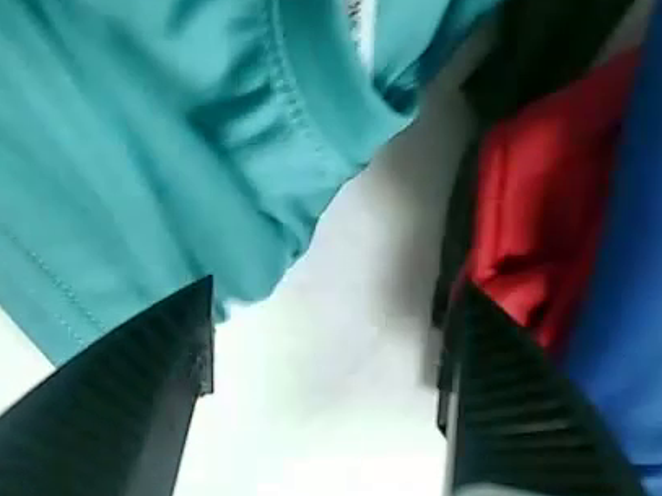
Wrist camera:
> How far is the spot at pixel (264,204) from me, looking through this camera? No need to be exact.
20 cm
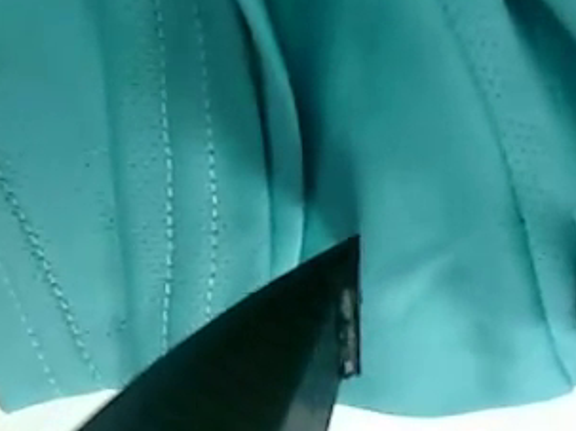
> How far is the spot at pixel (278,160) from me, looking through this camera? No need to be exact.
13 cm
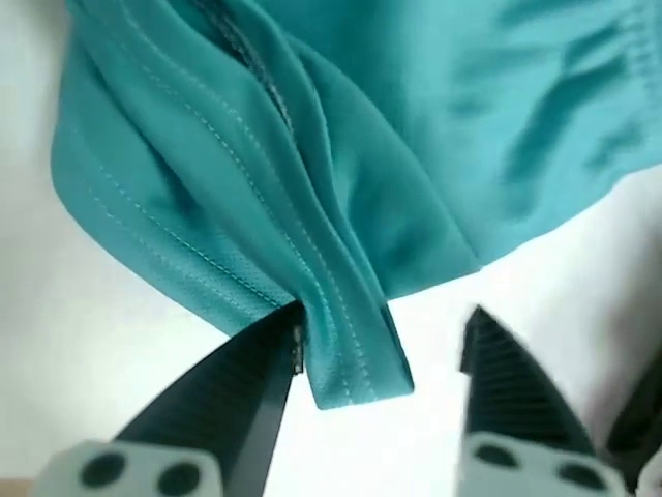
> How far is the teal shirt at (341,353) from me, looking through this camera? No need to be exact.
14 cm
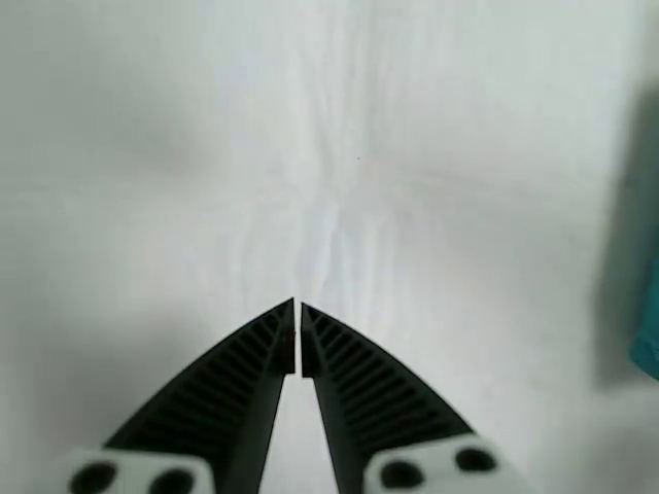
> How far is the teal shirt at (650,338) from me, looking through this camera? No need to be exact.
19 cm
